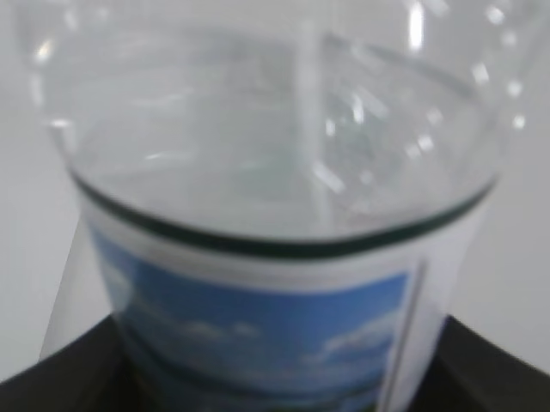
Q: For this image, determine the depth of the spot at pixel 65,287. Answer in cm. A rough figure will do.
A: 43 centimeters
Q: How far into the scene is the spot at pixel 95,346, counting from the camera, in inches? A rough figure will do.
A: 3 inches
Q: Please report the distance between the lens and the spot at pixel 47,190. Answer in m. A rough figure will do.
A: 0.42 meters
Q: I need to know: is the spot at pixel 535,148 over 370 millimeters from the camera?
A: no
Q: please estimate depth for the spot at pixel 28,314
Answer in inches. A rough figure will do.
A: 16 inches
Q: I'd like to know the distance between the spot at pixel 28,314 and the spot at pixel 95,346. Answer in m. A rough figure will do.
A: 0.39 meters
